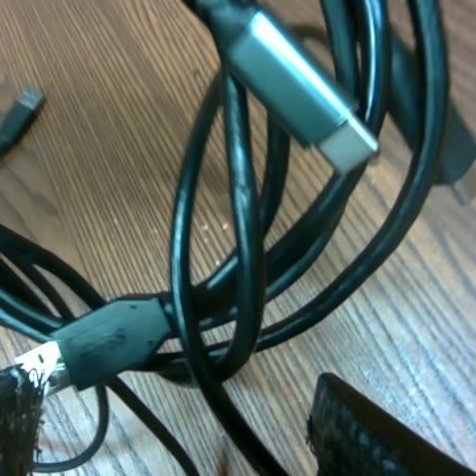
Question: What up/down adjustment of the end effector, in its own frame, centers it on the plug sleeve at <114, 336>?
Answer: 1.1 centimetres up

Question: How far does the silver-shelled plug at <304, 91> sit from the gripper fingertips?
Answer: 6.7 centimetres

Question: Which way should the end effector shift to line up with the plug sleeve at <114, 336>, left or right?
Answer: left

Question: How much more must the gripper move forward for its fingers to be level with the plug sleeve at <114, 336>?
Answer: 0.6 centimetres

